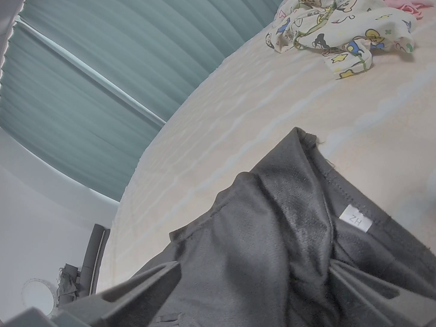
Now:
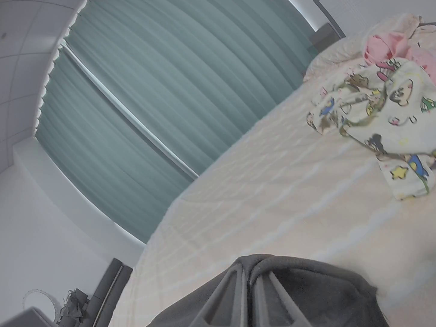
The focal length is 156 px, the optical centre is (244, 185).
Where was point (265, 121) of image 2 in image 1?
[232, 57]
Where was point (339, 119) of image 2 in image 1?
[294, 34]
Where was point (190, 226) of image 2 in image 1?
[159, 160]
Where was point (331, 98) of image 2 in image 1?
[288, 18]
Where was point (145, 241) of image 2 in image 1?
[120, 198]
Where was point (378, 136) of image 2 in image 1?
[322, 35]
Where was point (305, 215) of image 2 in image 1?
[255, 108]
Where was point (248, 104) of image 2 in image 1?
[216, 44]
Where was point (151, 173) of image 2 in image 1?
[118, 128]
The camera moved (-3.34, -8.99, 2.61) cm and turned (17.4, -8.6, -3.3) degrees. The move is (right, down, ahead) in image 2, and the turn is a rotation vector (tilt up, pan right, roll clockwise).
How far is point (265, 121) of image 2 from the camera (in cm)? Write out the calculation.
Same point in image 1: (232, 57)
Lens distortion: too large to triangulate
Depth by eye ≈ 87.2 cm
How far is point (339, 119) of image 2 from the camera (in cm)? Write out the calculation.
Same point in image 1: (294, 34)
Lens distortion: too large to triangulate
Depth by eye ≈ 27.0 cm
